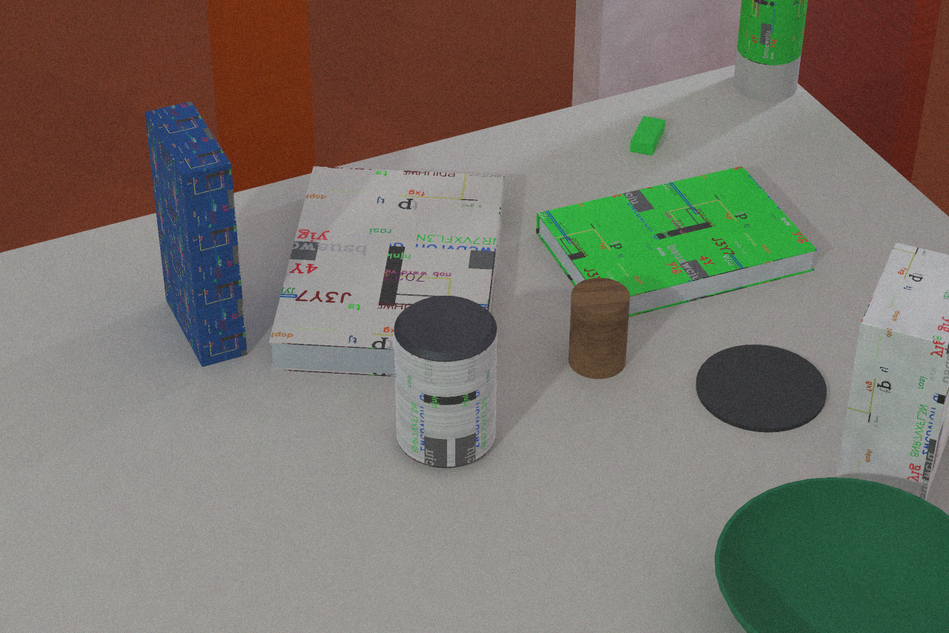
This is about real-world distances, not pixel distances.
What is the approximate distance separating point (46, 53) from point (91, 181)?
0.418 meters

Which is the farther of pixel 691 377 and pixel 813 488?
pixel 691 377

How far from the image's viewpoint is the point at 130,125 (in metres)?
3.338

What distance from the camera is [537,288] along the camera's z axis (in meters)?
1.656

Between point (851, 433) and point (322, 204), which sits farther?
point (322, 204)

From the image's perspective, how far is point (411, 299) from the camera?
5.242 ft

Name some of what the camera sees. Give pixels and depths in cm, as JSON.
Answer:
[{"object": "cylinder", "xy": [598, 327], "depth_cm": 153.4}]

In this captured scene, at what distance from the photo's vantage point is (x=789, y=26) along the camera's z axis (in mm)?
1835

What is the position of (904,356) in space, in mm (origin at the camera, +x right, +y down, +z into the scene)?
(295, 28, 1383)

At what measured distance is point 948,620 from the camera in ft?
4.398

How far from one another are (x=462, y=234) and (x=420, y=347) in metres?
0.263

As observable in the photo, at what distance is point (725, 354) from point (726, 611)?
273 mm

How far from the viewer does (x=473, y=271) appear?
162.7cm

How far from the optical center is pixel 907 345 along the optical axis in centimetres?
137.6

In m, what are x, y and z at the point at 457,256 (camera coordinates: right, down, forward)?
(-0.014, -0.049, 1.644)

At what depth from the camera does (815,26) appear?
2855 millimetres

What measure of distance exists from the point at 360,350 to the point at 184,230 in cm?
16.6

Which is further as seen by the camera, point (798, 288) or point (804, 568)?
point (798, 288)
